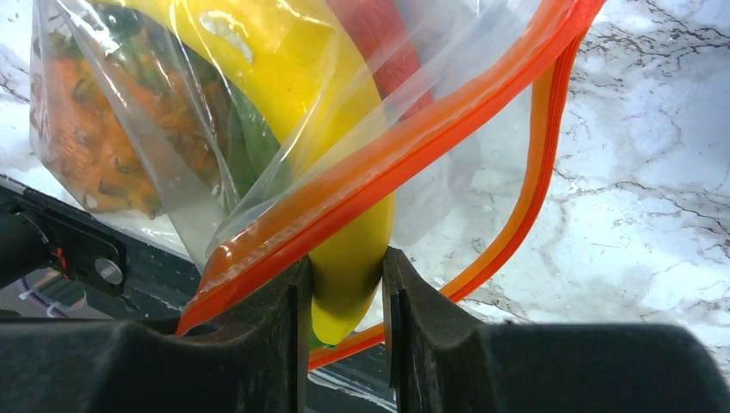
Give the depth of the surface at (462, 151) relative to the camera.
8.8 inches

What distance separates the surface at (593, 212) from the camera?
8.7 inches

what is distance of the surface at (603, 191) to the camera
8.4 inches

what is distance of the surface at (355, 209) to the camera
4.2 inches

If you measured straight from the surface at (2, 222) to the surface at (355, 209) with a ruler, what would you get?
15.3 inches

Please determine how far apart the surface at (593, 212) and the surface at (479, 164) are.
2.9 inches

